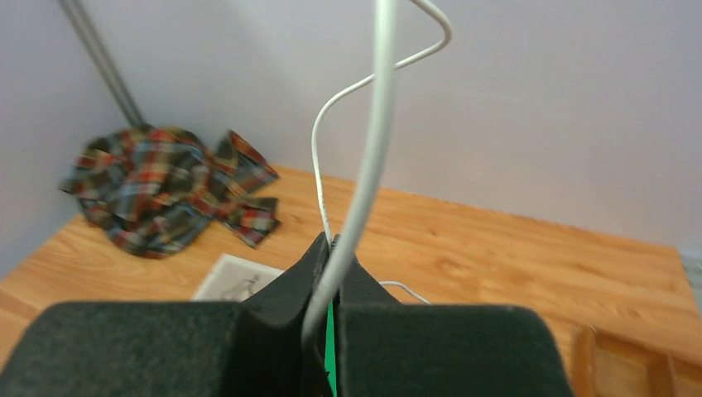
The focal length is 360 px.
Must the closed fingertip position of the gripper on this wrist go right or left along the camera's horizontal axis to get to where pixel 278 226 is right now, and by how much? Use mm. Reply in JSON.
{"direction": "left", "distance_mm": 126}

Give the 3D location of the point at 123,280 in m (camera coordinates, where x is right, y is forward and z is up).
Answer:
(-0.388, 0.612, -0.146)

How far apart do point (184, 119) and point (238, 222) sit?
0.313m

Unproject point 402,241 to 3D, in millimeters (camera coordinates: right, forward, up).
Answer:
(98, 639, -81)

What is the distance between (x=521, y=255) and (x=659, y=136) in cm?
25.5

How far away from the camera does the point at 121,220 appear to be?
66.8 cm

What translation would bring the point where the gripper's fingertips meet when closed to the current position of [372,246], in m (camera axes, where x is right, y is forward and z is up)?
(0.049, 0.486, -0.070)

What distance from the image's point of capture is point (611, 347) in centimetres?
47.1

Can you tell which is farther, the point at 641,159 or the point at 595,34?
the point at 641,159

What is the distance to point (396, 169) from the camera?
696 millimetres

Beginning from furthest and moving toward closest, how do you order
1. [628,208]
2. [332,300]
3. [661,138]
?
[628,208] > [661,138] > [332,300]

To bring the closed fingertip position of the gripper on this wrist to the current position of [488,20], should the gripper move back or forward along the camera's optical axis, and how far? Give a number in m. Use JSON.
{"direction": "forward", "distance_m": 0.313}

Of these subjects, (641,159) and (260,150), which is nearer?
(641,159)

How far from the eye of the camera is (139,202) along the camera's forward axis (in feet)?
2.205

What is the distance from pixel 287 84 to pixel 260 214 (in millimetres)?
247

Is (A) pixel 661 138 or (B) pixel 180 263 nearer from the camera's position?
(A) pixel 661 138

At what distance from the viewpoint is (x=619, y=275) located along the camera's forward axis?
0.567m

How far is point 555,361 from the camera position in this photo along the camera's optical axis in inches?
1.25

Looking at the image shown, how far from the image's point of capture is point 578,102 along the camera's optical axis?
493 millimetres

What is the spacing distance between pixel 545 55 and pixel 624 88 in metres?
0.111

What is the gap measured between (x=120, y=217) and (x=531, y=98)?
730mm

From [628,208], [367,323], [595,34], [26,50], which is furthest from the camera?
[26,50]

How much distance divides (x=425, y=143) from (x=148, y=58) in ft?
1.906

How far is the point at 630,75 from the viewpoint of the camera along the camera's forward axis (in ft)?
1.475

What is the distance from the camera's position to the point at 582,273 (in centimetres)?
57.4

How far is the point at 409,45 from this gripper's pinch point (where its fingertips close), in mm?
453

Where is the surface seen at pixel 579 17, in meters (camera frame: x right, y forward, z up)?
(0.280, 0.427, 0.217)
